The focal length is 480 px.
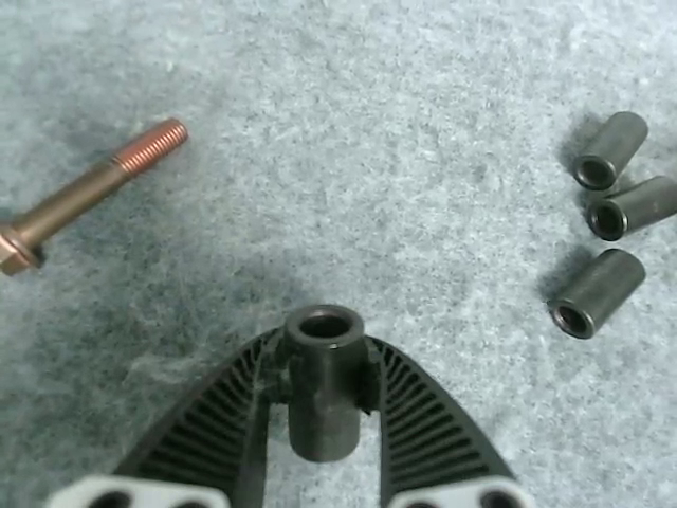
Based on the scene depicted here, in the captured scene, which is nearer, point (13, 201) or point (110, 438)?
point (110, 438)

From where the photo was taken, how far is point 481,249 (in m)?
0.181

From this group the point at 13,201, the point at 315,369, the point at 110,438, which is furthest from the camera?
the point at 13,201

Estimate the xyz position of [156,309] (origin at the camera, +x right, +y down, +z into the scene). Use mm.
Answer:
(-62, 17, 151)

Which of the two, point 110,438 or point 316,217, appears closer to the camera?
point 110,438

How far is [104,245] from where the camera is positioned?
157 millimetres

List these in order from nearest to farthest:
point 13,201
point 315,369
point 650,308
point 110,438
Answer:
1. point 315,369
2. point 110,438
3. point 13,201
4. point 650,308

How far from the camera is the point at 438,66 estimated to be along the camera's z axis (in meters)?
0.216

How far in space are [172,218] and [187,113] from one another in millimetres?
45

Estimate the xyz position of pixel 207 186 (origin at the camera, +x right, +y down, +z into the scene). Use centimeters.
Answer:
(-5.1, -2.4, 17.1)

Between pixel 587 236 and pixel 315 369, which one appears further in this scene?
pixel 587 236

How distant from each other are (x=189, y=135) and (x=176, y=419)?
0.395ft

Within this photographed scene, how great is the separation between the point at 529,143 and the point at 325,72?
0.093m

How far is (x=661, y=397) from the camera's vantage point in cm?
17.0

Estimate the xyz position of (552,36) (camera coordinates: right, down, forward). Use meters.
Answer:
(0.100, -0.108, 0.237)

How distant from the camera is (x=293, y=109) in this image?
0.192 m

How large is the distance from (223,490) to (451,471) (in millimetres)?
38

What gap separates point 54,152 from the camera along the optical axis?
0.167 meters

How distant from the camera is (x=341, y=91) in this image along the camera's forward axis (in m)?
0.200

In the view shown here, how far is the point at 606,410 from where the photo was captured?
165 mm

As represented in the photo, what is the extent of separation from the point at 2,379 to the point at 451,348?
0.137 m

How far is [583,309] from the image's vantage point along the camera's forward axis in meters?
0.164

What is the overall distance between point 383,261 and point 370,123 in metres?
0.062
